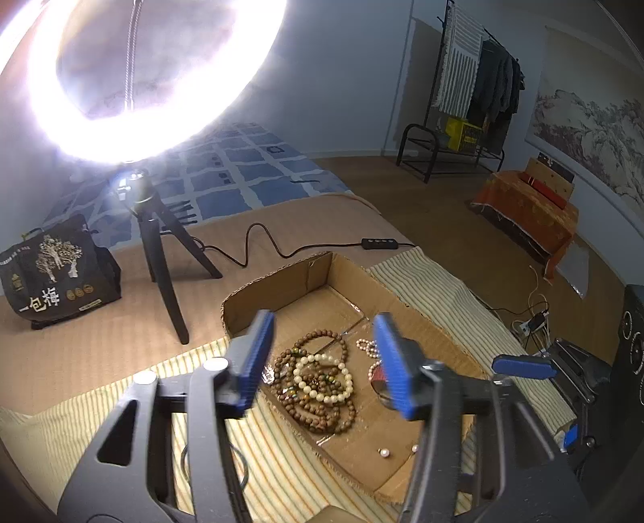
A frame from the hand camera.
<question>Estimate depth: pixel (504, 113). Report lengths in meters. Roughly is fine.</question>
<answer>1.51 m</answer>
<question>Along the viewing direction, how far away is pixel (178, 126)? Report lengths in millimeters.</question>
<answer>160 mm</answer>
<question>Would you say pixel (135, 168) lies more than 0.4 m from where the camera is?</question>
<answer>no</answer>
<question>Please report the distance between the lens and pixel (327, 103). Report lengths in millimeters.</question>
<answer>1506 mm</answer>
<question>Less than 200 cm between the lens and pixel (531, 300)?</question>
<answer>yes</answer>
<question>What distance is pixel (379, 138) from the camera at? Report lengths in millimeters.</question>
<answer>1900 mm</answer>
